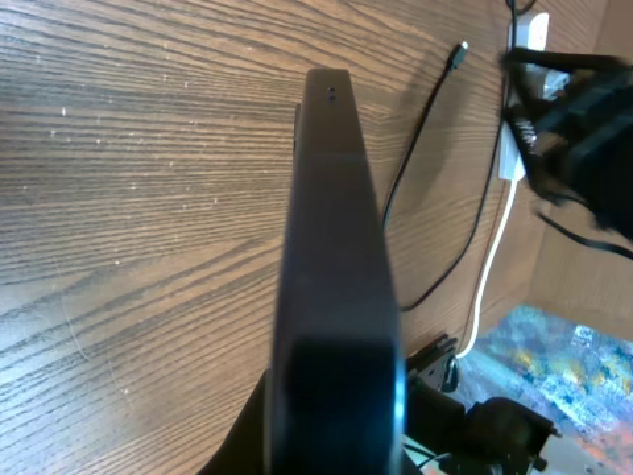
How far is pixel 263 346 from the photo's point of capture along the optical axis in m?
0.33

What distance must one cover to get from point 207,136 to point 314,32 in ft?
0.35

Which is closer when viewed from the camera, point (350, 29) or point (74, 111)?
point (74, 111)

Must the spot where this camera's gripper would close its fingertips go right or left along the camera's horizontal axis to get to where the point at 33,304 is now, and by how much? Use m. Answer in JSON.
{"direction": "left", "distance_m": 0.130}

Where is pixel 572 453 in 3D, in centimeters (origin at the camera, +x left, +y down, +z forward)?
(-23.6, 19.9, 40.2)

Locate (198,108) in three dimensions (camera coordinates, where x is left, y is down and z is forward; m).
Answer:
(0.066, -0.072, 0.236)

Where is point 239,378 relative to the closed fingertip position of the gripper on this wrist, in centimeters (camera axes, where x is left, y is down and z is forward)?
(5.3, 7.3, 22.8)

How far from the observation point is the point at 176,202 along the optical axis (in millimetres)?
242

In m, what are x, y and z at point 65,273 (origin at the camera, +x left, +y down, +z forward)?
(0.125, 0.018, 0.205)

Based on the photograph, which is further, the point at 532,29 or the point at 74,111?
the point at 532,29

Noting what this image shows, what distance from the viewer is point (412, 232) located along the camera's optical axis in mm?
467

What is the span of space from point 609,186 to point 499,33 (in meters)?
0.27

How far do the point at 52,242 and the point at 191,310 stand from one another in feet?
0.32

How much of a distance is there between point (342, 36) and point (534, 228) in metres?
0.67

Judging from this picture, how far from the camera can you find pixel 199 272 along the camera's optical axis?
26.8 cm

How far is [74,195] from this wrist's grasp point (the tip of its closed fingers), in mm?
161

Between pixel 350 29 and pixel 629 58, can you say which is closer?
pixel 350 29

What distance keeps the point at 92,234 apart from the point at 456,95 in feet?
1.27

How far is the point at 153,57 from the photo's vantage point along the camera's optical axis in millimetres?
209

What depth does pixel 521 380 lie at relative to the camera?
99.4cm

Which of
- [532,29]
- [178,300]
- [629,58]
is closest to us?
[178,300]

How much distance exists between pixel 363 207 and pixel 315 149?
0.068 feet

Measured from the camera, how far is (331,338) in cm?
4.7

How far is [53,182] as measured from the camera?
0.625 ft

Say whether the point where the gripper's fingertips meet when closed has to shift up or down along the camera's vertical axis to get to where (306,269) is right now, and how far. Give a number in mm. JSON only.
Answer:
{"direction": "up", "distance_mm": 30}

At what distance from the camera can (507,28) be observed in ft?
1.64

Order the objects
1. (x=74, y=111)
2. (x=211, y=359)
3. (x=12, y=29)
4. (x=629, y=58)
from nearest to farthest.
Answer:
(x=12, y=29)
(x=74, y=111)
(x=211, y=359)
(x=629, y=58)
